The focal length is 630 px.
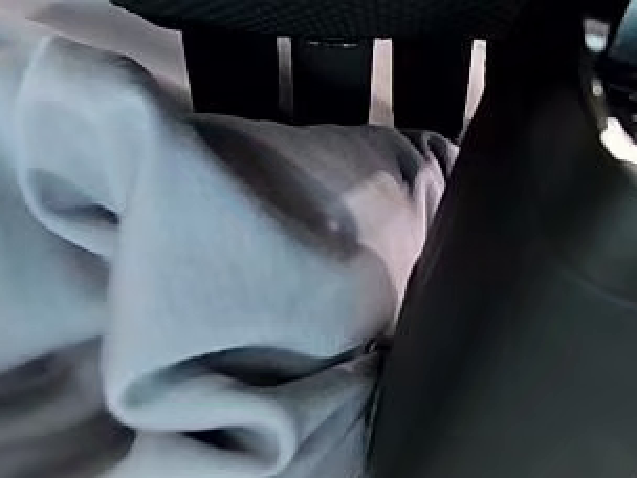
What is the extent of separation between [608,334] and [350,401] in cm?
3.8

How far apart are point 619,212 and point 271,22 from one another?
4.5 centimetres

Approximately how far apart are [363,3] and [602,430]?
56mm

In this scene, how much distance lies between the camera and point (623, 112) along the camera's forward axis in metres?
0.06

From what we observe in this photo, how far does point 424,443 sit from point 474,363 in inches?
0.68

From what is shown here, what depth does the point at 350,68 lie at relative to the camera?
0.08 meters

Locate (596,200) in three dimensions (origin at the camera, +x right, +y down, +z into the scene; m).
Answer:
(0.026, -0.003, 0.056)

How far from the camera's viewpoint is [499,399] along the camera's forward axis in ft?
0.24

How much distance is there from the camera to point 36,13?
0.15 m

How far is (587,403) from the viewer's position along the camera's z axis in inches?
2.73

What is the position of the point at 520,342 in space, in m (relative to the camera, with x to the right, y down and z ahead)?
(0.022, 0.011, 0.068)

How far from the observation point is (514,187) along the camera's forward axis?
65mm

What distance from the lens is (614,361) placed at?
0.06 meters

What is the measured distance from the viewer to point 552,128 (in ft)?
0.20

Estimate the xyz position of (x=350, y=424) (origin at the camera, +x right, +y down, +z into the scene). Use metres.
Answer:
(0.005, 0.025, 0.090)

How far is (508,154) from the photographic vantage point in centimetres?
6.5
